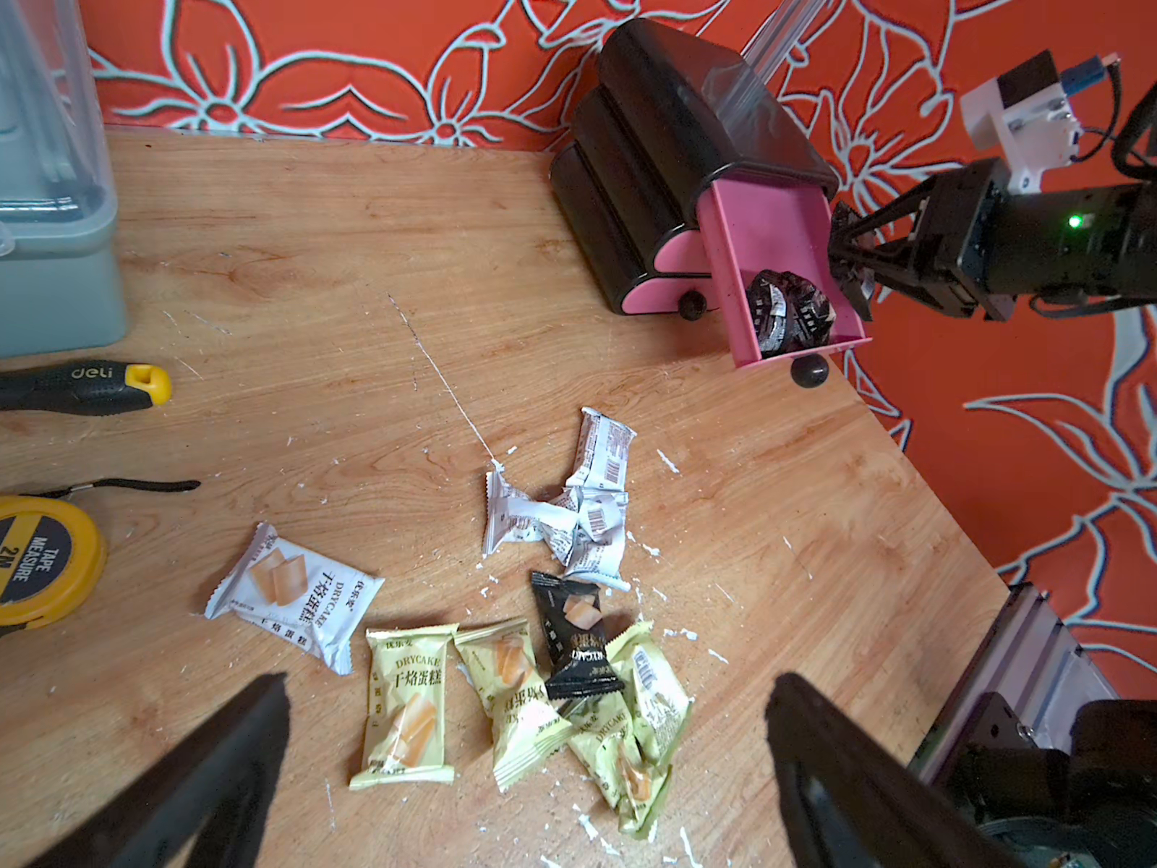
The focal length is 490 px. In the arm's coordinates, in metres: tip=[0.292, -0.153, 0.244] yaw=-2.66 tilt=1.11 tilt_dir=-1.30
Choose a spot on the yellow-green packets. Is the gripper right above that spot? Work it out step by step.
Yellow-green packets: at (406, 705)
Spot straight below the gripper: (371, 743)
Offset right in the picture ≈ 0.015 m
Offset up in the picture ≈ 0.016 m
Picture right, in the arm's axes = (cos(yaw), sin(yaw)) = (cos(-2.66), sin(-2.66)) = (-0.886, -0.463)
Picture up, in the arm's axes = (-sin(yaw), cos(yaw)) = (0.463, -0.886)
Move = offset right * picture right + offset up * picture up = 0.015 * (-0.886, -0.463) + 0.016 * (0.463, -0.886) = (-0.006, -0.021) m
Goal = tip + move = (0.292, -0.153) + (-0.006, -0.021) = (0.286, -0.174) m
Length of the move = sqrt((-0.006)^2 + (-0.021)^2) = 0.022 m
Lined up (within 0.02 m)? 0.022 >= 0.02, so no
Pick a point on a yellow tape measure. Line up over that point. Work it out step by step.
Yellow tape measure: at (8, 563)
Spot straight below the gripper: (371, 743)
Offset right in the picture ≈ -0.182 m
Offset up in the picture ≈ 0.066 m
Picture right, in the arm's axes = (cos(yaw), sin(yaw)) = (cos(-2.66), sin(-2.66)) = (-0.886, -0.463)
Picture up, in the arm's axes = (-sin(yaw), cos(yaw)) = (0.463, -0.886)
Move = offset right * picture right + offset up * picture up = -0.182 * (-0.886, -0.463) + 0.066 * (0.463, -0.886) = (0.192, 0.026) m
Goal = tip + move = (0.292, -0.153) + (0.192, 0.026) = (0.484, -0.127) m
Length of the move = sqrt(0.192^2 + 0.026^2) = 0.194 m
Lined up before moving (within 0.02 m)? 0.194 >= 0.02, so no
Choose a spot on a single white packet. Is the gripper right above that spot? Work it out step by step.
Single white packet: at (293, 593)
Spot straight below the gripper: (371, 743)
Offset right in the picture ≈ -0.054 m
Offset up in the picture ≈ 0.067 m
Picture right, in the arm's axes = (cos(yaw), sin(yaw)) = (cos(-2.66), sin(-2.66)) = (-0.886, -0.463)
Picture up, in the arm's axes = (-sin(yaw), cos(yaw)) = (0.463, -0.886)
Move = offset right * picture right + offset up * picture up = -0.054 * (-0.886, -0.463) + 0.067 * (0.463, -0.886) = (0.079, -0.034) m
Goal = tip + move = (0.292, -0.153) + (0.079, -0.034) = (0.371, -0.187) m
Length of the move = sqrt(0.079^2 + (-0.034)^2) = 0.086 m
Lined up (within 0.02 m)? 0.086 >= 0.02, so no
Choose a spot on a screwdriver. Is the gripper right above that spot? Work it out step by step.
Screwdriver: at (53, 387)
Spot straight below the gripper: (371, 743)
Offset right in the picture ≈ -0.204 m
Offset up in the picture ≈ 0.156 m
Picture right, in the arm's axes = (cos(yaw), sin(yaw)) = (cos(-2.66), sin(-2.66)) = (-0.886, -0.463)
Picture up, in the arm's axes = (-sin(yaw), cos(yaw)) = (0.463, -0.886)
Move = offset right * picture right + offset up * picture up = -0.204 * (-0.886, -0.463) + 0.156 * (0.463, -0.886) = (0.253, -0.044) m
Goal = tip + move = (0.292, -0.153) + (0.253, -0.044) = (0.545, -0.197) m
Length of the move = sqrt(0.253^2 + (-0.044)^2) = 0.257 m
Lined up (within 0.02 m)? 0.257 >= 0.02, so no
